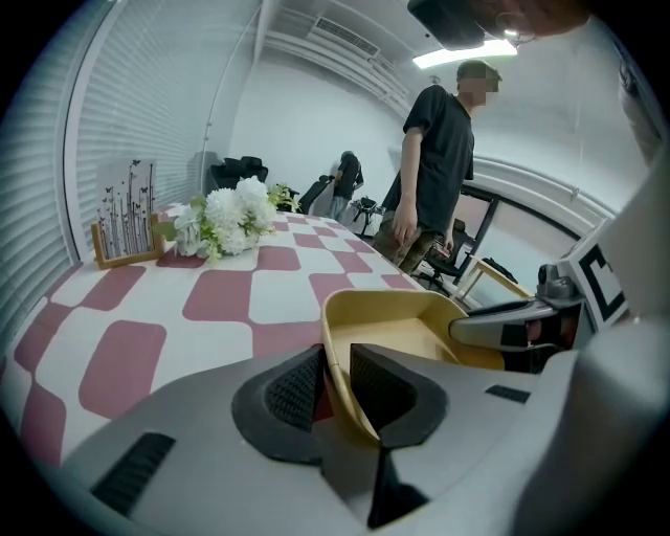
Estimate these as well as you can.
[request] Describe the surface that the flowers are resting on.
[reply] The flowers are on a table with a pink and white checkered covering.
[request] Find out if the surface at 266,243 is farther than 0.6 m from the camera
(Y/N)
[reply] N
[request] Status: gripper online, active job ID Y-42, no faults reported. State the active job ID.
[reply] The active job ID is Y-42.
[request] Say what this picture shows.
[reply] A robot gripper holds the edge of a yellow tray beside a checkered table with white flowers and a small framed decoration, while two people stand in the room behind.
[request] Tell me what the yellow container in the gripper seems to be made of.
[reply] It seems to be made of plastic.
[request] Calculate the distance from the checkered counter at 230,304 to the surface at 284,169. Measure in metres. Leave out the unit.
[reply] 2.529
